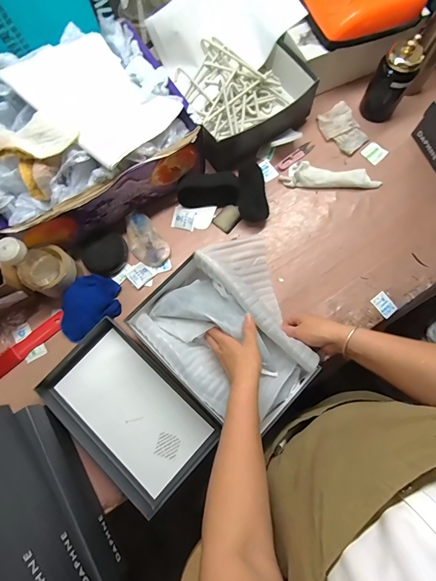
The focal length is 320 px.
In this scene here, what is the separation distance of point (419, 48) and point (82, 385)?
893 mm

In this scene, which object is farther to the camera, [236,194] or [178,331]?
[236,194]

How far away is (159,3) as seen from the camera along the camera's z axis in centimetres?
69.2

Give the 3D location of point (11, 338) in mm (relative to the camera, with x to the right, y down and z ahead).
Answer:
(-410, 96, 640)

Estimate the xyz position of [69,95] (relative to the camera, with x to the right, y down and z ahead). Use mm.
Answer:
(-259, -340, 560)

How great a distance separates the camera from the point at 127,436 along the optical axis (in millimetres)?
585

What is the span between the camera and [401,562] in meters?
0.192

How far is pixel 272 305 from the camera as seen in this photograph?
631 mm

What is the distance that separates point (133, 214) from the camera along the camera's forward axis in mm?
662

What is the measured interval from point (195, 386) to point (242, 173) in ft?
1.406

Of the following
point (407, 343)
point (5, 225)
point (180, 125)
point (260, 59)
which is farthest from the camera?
point (260, 59)

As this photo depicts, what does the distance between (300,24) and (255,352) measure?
68.2 cm

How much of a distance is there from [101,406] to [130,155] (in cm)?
45.4

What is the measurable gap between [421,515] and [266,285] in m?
0.456

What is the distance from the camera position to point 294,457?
0.413 meters

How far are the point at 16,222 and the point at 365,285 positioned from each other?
25.56 inches

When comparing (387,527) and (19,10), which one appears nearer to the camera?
(387,527)

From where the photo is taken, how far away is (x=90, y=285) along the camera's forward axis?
62.2 centimetres

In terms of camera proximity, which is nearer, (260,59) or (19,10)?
(19,10)

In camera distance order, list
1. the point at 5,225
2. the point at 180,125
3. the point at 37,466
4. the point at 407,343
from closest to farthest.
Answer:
1. the point at 407,343
2. the point at 37,466
3. the point at 5,225
4. the point at 180,125

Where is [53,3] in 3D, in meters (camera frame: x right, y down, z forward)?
(-0.279, -0.487, 0.545)

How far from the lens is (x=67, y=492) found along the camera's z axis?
1.628 ft

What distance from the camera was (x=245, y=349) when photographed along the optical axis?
1.648 feet
